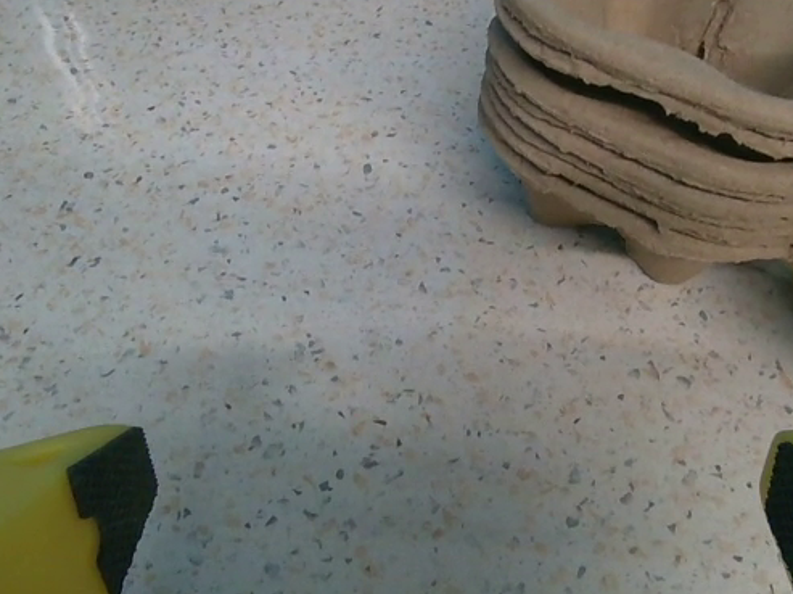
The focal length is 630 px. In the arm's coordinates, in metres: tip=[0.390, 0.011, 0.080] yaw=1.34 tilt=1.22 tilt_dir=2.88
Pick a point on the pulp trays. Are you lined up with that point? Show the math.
Pulp trays: pixel (718, 89)
Going straight down, the gripper lands at: (427, 584)
Offset right in the image ≈ 0.056 m
Offset up in the image ≈ 0.076 m
Image right, in the arm's axes = (cos(yaw), sin(yaw)) = (cos(1.34), sin(1.34)) = (0.229, 0.973)
Image up, in the arm's axes = (-sin(yaw), cos(yaw)) = (-0.973, 0.229)
Move = offset right · image right + offset up · image up = 0.056 · (0.229, 0.973) + 0.076 · (-0.973, 0.229) = (-0.061, 0.072) m
Goal = tip + move = (0.390, 0.011) + (-0.061, 0.072) = (0.329, 0.083) m
Distance to move = √((-0.061)² + 0.072²) = 0.094 m
Lined up (within 0.02 m)? 0.094 ≥ 0.02, so no
